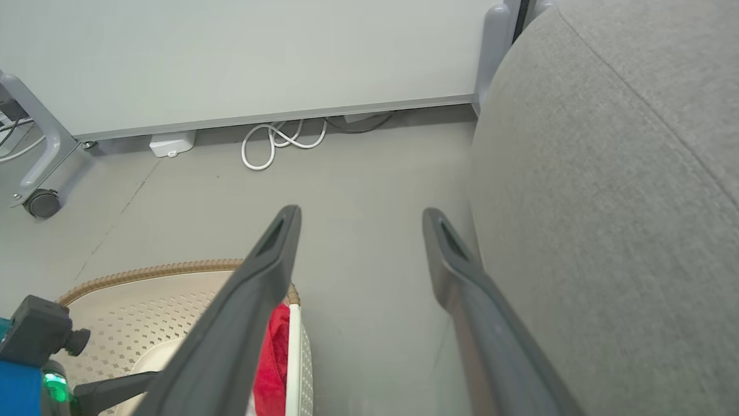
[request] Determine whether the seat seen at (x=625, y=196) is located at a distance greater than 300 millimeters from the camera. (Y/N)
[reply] N.
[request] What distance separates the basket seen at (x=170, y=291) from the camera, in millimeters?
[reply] 349 millimeters.
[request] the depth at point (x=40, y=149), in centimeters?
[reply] 82.8 centimeters.
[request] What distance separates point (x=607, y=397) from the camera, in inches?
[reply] 5.3 inches.
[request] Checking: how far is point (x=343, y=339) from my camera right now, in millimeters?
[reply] 423 millimeters.
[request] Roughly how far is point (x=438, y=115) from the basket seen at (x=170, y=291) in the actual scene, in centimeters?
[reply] 62.1 centimeters.
